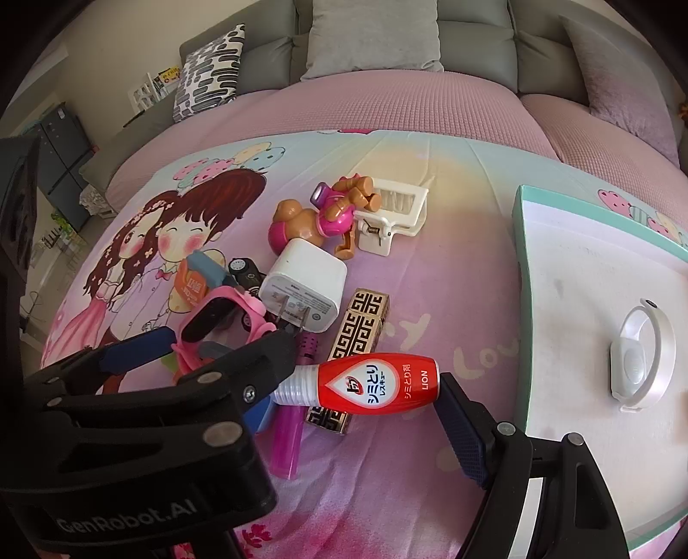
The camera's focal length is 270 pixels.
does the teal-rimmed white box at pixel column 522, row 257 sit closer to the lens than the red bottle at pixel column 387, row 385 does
No

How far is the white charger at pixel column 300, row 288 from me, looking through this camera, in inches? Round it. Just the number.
5

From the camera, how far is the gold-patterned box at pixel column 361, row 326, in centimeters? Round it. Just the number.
14

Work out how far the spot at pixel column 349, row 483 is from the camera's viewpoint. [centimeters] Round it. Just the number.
11

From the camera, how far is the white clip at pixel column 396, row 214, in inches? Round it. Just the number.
6

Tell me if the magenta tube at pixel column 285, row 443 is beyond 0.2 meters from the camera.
No

